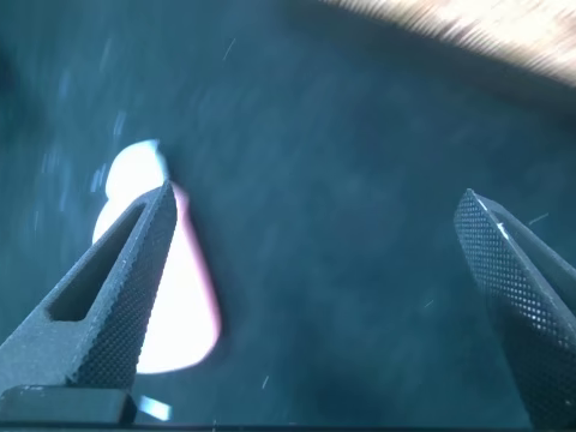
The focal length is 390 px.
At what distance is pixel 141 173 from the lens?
204 mm

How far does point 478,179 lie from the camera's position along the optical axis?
207 mm

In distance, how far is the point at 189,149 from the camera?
0.723 ft

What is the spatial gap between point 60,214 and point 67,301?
17.7 cm

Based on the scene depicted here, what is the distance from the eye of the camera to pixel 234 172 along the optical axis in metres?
0.220

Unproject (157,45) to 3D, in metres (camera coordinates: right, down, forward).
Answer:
(-0.071, -0.093, 0.213)

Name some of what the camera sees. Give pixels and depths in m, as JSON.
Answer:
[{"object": "bottle", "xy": [191, 315], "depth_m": 0.209}]

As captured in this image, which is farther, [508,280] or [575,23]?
[575,23]

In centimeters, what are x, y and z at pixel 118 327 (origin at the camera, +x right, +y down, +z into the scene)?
(-3.7, 2.4, 8.5)

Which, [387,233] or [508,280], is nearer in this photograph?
[508,280]

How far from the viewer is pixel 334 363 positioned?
0.232 meters

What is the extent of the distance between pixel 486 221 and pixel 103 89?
8.14 inches

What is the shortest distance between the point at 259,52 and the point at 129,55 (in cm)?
7.3

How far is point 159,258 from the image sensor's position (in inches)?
4.38

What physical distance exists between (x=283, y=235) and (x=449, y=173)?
9.6 cm

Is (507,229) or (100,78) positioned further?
(100,78)

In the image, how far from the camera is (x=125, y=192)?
20.5 centimetres

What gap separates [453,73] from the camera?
201 millimetres
